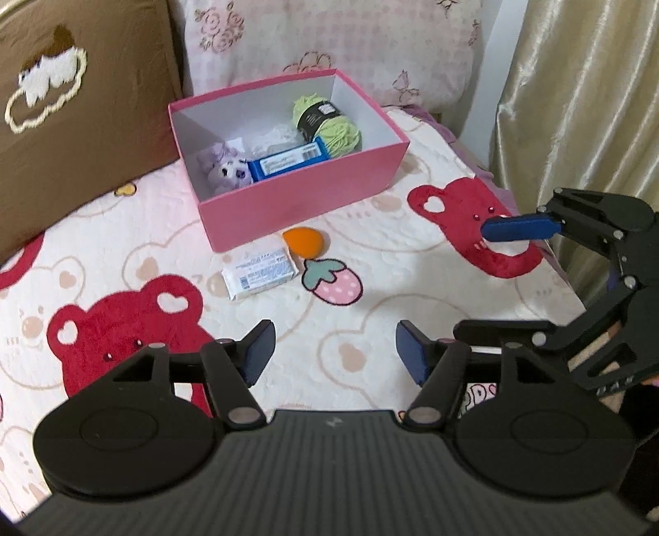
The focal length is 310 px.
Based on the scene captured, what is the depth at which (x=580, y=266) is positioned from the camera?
673mm

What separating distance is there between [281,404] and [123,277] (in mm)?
257

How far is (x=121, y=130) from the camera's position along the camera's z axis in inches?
12.85

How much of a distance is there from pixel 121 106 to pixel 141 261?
21.5 cm

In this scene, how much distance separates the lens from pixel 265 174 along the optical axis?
0.406m

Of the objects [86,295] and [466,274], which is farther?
[466,274]

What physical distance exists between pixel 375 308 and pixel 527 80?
0.653m

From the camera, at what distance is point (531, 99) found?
0.567m

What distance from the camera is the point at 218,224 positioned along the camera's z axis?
1.071 ft

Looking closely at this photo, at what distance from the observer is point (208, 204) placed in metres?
0.289

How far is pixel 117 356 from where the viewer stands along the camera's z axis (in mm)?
286

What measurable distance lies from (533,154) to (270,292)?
2.505 feet

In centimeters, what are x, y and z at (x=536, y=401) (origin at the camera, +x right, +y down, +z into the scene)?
(4.9, 3.5, 5.5)

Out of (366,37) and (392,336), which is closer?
(392,336)

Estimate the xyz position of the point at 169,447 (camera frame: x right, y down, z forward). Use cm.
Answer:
(-3.3, 3.9, 4.6)

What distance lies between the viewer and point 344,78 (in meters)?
0.443

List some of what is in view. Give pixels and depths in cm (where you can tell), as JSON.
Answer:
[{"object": "white packet", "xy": [260, 273], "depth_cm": 35.7}, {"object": "green yarn ball", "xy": [330, 124], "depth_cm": 42.7}, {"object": "orange egg-shaped sponge", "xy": [304, 242], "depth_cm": 37.4}, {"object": "curtain", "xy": [585, 103]}, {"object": "pink box", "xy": [305, 202], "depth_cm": 38.5}, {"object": "pink floral pillow", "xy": [330, 45], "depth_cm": 42.5}]

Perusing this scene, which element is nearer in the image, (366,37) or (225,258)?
(225,258)
